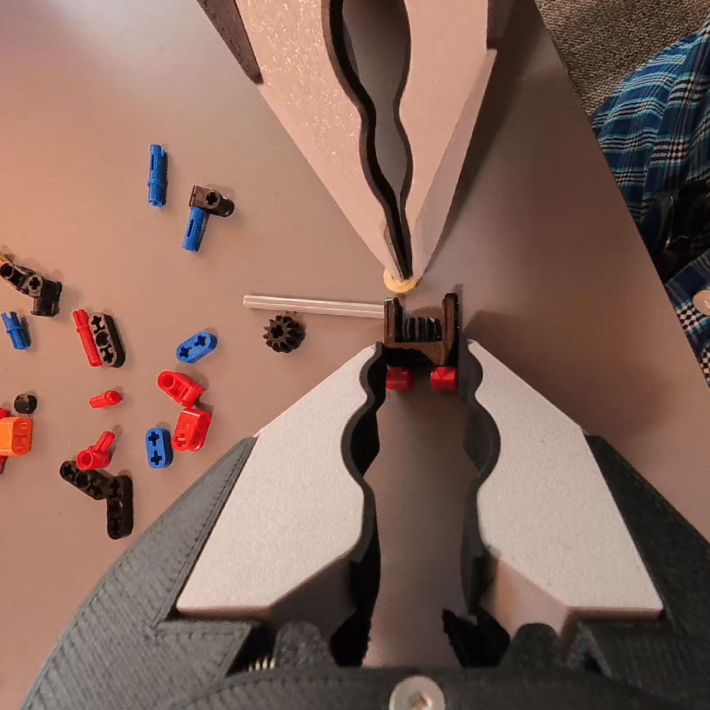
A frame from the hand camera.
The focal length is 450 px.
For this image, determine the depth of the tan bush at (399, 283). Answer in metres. 0.162 metres
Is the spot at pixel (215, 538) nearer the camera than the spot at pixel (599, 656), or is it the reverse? the spot at pixel (599, 656)
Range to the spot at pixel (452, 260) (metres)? 0.160 metres
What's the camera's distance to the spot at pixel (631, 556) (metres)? 0.061 metres
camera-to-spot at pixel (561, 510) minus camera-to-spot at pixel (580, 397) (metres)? -0.067 metres
